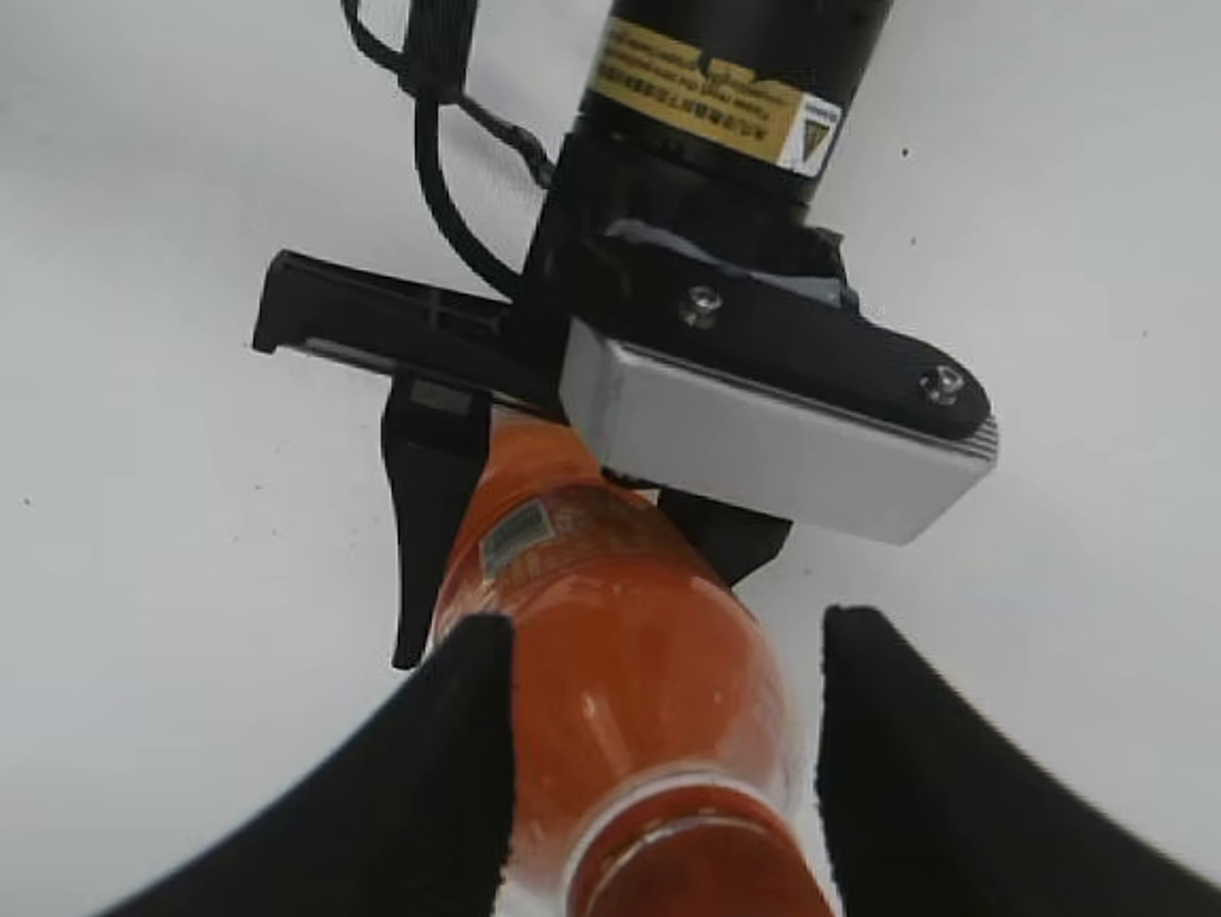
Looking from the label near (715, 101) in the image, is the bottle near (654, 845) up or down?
Down.
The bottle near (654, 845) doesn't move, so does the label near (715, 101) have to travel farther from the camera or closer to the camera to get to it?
Closer.
